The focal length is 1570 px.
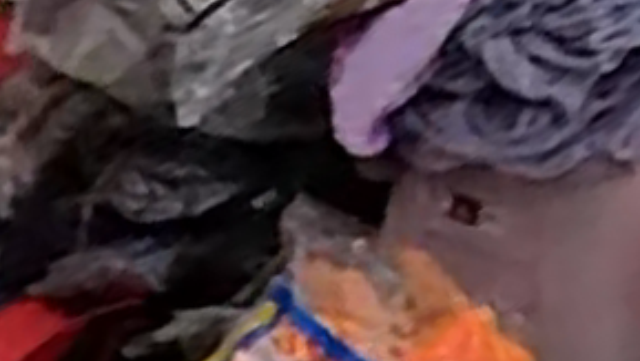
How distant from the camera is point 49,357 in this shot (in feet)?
5.273

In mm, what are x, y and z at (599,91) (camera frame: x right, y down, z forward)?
(213, -68, 1219)

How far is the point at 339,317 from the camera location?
131.6 centimetres

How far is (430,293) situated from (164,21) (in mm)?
420

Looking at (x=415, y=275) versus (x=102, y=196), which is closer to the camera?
(x=415, y=275)

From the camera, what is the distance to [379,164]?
1.452 meters

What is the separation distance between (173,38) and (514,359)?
49.6 centimetres

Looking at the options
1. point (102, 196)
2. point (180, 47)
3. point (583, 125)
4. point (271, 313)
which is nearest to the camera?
point (583, 125)

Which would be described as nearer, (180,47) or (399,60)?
(399,60)

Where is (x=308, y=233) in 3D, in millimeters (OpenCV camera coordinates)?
(-10, 46, 1359)

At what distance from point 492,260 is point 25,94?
3.129 ft

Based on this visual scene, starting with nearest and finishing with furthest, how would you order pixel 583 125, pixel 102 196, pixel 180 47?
1. pixel 583 125
2. pixel 180 47
3. pixel 102 196

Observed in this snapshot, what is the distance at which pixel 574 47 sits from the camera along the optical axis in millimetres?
1222

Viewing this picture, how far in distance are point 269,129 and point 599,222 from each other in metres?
0.372

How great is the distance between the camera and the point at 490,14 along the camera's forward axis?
1253 millimetres

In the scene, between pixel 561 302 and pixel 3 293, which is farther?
pixel 3 293

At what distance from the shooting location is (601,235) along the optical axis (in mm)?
1334

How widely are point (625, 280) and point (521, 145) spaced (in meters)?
0.159

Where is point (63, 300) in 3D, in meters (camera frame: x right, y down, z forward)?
(-0.280, 0.130, 1.691)

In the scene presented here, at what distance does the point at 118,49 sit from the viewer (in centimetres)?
158.6

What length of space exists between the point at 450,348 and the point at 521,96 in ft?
0.707

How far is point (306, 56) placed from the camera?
4.891 feet

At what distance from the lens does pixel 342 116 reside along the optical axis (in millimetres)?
1337
